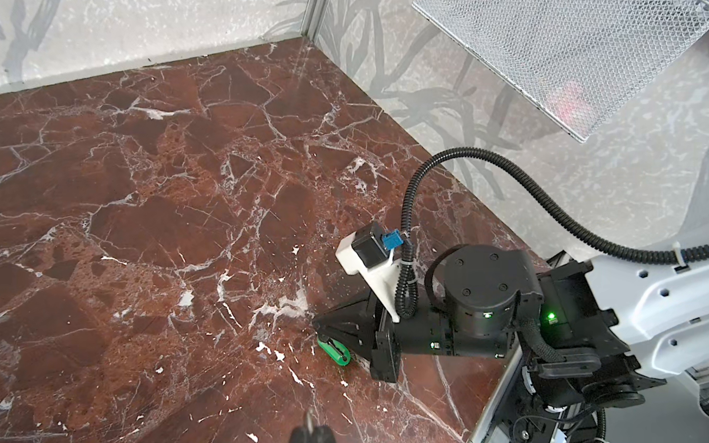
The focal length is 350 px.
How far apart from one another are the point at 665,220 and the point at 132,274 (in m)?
0.813

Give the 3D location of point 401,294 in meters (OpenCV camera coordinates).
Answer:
(0.043, 0.066, 0.340)

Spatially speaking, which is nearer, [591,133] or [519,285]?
[519,285]

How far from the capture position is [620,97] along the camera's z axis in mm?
575

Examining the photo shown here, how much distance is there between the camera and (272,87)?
681 mm

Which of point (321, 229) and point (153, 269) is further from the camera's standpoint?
point (321, 229)

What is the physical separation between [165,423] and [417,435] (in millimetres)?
277

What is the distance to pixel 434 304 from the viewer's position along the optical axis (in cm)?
36.6

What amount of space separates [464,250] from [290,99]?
0.485m

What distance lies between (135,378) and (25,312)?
0.124m

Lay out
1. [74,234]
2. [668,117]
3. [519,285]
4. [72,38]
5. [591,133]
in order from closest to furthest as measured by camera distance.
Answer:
[519,285] < [74,234] < [72,38] < [668,117] < [591,133]

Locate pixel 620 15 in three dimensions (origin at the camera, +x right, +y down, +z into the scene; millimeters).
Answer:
(365, -266, 561)

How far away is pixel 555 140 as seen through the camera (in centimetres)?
69.9

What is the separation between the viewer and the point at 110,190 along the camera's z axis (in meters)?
0.419

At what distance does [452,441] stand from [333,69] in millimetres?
695

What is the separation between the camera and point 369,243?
337 millimetres

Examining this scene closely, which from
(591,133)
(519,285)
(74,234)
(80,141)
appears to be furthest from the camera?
(591,133)

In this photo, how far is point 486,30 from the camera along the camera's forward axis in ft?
2.155

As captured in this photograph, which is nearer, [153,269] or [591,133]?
[153,269]

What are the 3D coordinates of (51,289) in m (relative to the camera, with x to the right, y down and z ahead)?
(-0.316, 0.065, 0.329)

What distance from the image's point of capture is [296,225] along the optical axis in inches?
20.18

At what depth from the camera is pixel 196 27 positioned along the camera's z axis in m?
0.653

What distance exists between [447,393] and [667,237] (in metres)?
0.482
